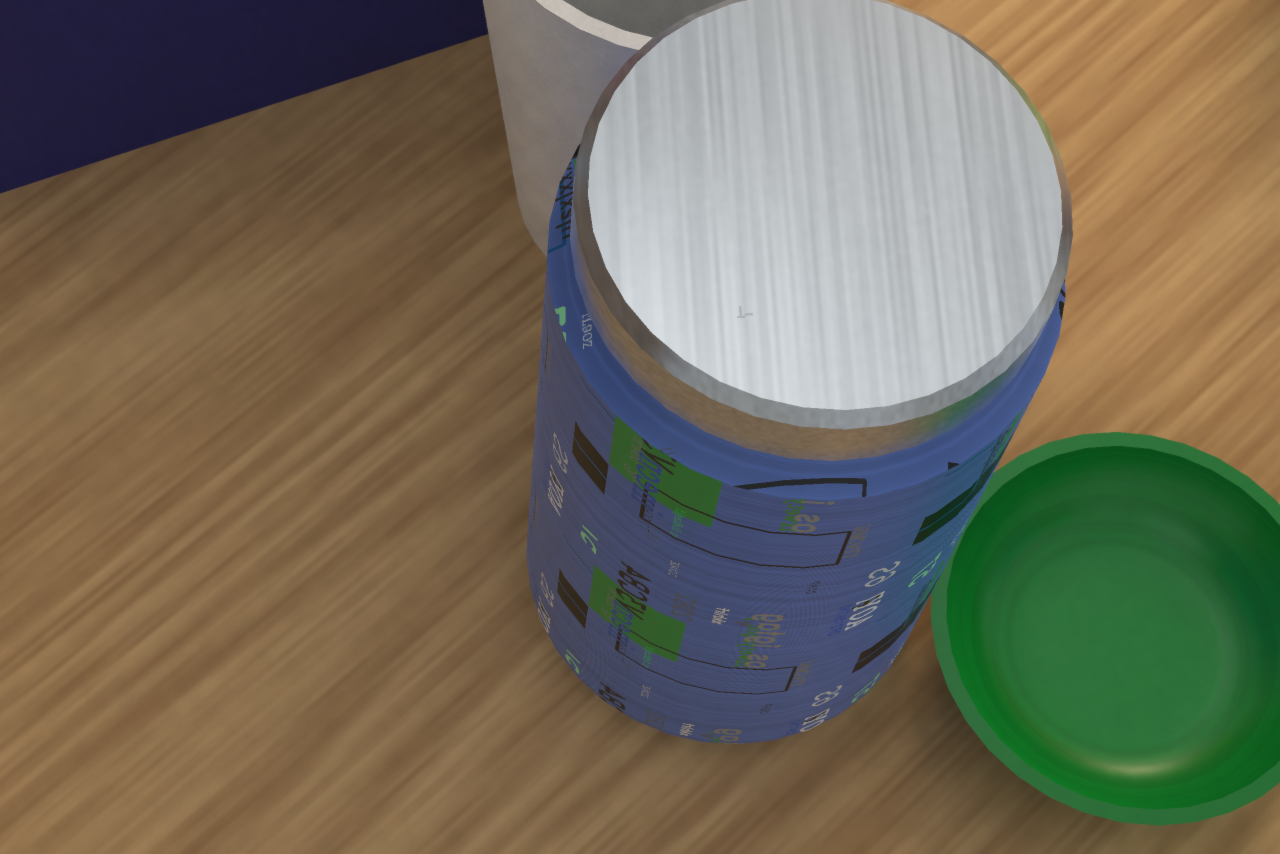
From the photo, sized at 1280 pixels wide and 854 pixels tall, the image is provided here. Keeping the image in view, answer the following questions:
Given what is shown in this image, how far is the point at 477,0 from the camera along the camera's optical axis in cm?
50.9

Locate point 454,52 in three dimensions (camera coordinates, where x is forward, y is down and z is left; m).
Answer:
(0.520, -0.081, 0.040)

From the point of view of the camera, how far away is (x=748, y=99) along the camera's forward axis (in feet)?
1.137

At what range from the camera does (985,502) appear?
465 millimetres

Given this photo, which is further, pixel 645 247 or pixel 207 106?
pixel 207 106

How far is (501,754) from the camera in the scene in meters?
0.457

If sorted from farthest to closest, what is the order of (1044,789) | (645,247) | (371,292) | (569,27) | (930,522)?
(371,292)
(1044,789)
(569,27)
(930,522)
(645,247)

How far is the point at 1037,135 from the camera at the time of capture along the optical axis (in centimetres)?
34.7

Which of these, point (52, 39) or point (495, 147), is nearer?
point (52, 39)

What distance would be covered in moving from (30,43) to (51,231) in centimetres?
5.1

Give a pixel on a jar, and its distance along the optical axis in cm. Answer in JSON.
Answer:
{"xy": [782, 354], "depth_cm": 33.0}

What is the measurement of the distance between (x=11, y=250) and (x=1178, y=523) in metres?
0.244

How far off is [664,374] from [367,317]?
0.172 m

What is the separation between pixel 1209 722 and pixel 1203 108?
143mm

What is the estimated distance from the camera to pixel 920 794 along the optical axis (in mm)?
459

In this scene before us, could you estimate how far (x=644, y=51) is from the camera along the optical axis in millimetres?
350

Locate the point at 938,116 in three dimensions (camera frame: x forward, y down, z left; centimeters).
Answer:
(34.8, -4.5, -4.3)

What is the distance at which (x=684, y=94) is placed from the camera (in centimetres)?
34.6
